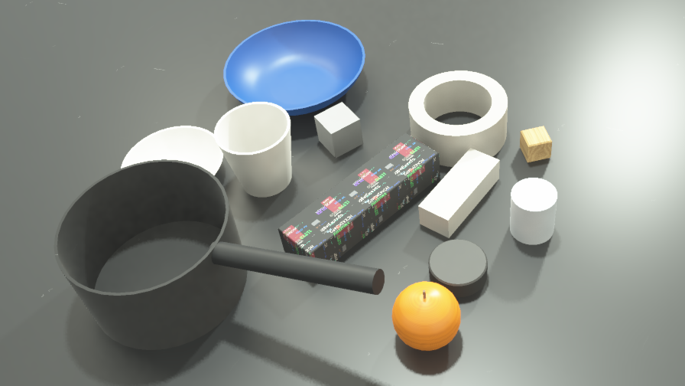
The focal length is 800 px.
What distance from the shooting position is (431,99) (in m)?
0.922

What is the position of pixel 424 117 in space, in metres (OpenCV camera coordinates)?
(0.091, -0.083, 0.881)

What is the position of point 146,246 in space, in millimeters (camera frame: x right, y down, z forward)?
(-213, 58, 863)

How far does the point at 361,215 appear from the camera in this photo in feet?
2.662

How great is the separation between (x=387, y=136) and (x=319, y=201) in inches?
6.03

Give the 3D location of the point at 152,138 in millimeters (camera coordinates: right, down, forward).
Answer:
(-228, -65, 952)

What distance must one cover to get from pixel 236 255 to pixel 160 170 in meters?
0.165

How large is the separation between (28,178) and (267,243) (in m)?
0.332

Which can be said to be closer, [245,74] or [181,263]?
[181,263]

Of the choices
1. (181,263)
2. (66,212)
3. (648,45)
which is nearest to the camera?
(66,212)

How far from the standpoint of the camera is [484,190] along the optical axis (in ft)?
2.784

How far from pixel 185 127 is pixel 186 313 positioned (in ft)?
0.939

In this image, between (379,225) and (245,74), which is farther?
(245,74)

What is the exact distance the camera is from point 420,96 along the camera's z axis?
2.969 feet

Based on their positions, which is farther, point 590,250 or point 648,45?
point 648,45

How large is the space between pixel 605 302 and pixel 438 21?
19.10 inches

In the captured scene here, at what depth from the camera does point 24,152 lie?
1.003m

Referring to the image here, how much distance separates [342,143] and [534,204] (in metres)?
0.245

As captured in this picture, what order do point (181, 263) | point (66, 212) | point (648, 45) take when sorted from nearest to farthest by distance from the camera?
point (66, 212) → point (181, 263) → point (648, 45)

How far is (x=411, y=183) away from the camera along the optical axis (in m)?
0.848

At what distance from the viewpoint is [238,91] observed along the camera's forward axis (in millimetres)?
993

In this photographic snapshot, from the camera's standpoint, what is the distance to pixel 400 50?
1044 millimetres

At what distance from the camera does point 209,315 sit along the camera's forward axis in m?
0.769
